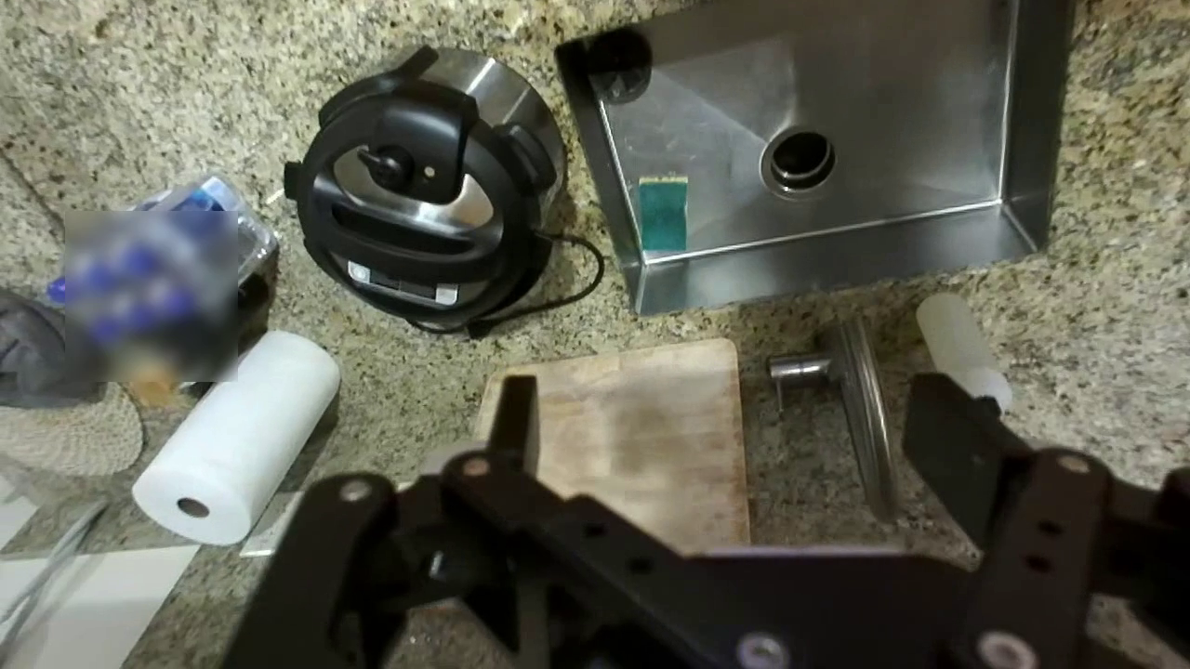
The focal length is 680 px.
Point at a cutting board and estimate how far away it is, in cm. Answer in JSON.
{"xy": [638, 407], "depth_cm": 92.8}
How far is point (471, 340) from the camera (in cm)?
104.1
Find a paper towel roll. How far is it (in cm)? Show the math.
Position in the image: (204, 489)
Edges: (198, 404), (286, 471)
Apparent size = sqrt((286 - 198)^2 + (471 - 404)^2) = 111 px
True size ≈ 15.1 cm
Distance from the camera = focal length * true size / apparent size = 680 * 15.1 / 111 = 92.5 cm
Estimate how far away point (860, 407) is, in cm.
62.4
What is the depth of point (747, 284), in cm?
98.0
